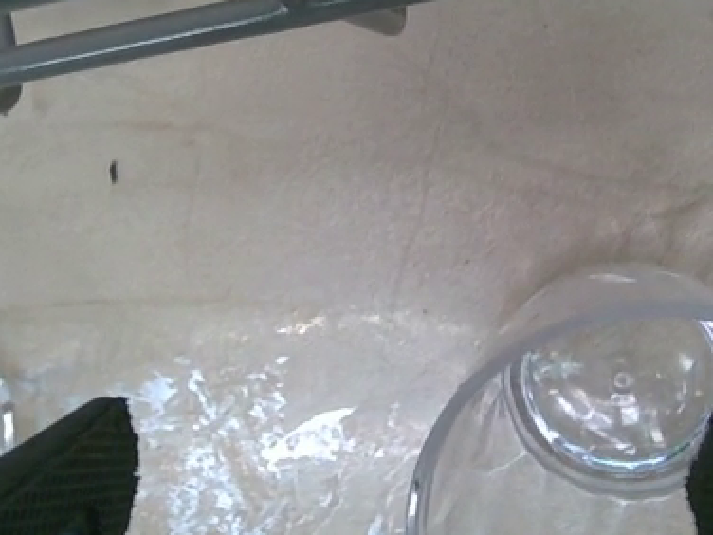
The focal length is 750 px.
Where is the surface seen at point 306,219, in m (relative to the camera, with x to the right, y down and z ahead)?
(-0.012, -0.012, 0.190)

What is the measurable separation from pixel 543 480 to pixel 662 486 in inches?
1.12

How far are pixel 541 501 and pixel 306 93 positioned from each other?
0.117 meters

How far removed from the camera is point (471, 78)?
172mm

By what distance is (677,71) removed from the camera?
0.524ft

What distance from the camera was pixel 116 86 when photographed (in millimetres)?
196

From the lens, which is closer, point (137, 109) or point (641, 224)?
point (641, 224)

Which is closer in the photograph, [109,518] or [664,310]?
[109,518]

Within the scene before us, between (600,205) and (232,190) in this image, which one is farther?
(232,190)

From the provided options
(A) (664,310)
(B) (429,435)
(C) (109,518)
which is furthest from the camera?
(B) (429,435)

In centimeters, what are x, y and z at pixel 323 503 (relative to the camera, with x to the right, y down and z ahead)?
(-0.8, 6.2, 20.5)

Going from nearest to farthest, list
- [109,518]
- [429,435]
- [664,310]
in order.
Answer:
1. [109,518]
2. [664,310]
3. [429,435]

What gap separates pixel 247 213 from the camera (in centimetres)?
19.4

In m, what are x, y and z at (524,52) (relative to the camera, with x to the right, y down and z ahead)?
(0.039, -0.050, 0.168)

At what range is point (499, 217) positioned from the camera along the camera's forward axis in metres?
0.177

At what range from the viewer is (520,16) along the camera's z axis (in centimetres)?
16.6

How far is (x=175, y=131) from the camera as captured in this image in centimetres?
19.5

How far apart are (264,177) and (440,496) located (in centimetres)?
9.3

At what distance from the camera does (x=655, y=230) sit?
168 millimetres

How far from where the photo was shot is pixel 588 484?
0.185 metres

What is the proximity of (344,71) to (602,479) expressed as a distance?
0.386 feet

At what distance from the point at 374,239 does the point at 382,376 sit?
0.035m

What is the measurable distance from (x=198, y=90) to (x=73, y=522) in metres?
0.124
